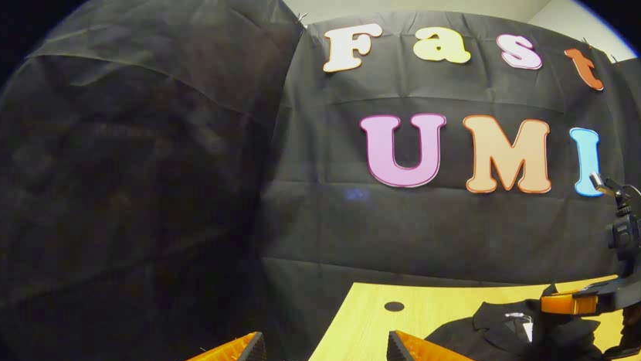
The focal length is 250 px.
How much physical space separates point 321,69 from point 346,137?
393 millimetres

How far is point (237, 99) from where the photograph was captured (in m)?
0.645

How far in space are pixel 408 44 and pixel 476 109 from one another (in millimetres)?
411

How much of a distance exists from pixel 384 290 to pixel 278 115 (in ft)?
2.827

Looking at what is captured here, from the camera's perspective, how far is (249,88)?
70.2cm

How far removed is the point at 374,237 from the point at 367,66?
764 mm

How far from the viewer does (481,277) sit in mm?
649

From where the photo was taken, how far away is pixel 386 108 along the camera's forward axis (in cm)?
84.1

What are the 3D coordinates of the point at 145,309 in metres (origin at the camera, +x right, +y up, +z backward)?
(-0.336, -0.252, -0.307)

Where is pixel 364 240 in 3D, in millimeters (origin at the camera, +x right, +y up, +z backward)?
(157, -239, -840)

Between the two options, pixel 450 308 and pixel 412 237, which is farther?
pixel 412 237

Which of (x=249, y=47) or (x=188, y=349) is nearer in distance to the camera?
(x=188, y=349)

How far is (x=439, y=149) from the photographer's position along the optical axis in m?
0.744

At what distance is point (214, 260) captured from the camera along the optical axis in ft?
1.907

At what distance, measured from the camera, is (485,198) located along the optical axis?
66.0cm

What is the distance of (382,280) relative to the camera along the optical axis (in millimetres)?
796

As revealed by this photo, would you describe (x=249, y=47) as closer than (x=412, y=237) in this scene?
Yes

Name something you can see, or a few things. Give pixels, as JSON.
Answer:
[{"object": "bunched garment", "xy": [530, 345]}]
